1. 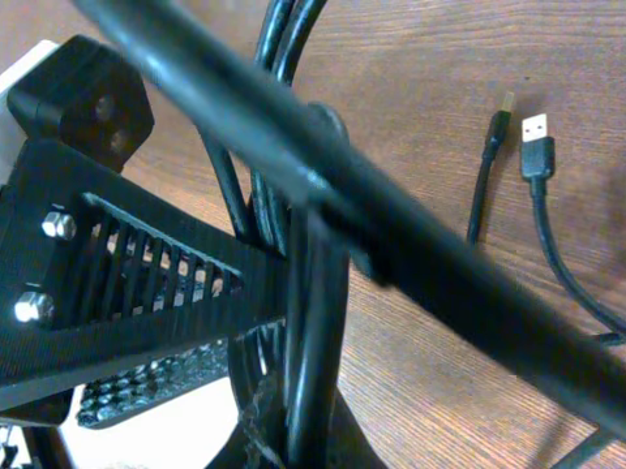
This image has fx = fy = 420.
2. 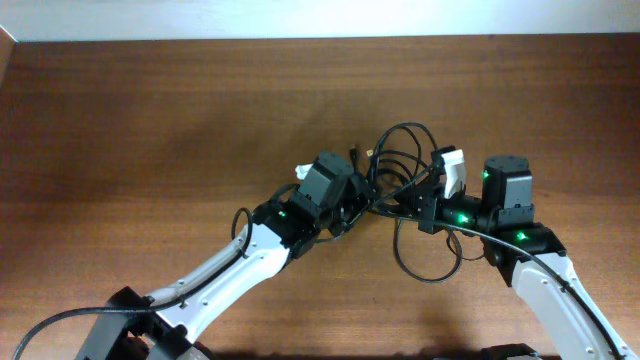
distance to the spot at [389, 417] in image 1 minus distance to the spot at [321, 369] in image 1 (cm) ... 17.7
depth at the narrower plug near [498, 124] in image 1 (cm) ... 26.5
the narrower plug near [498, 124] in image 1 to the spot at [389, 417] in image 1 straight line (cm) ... 18.9
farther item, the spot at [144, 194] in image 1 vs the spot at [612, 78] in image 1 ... spot at [612, 78] in image 1
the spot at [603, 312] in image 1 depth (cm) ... 19.5
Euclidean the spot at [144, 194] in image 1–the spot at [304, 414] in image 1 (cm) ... 7.8
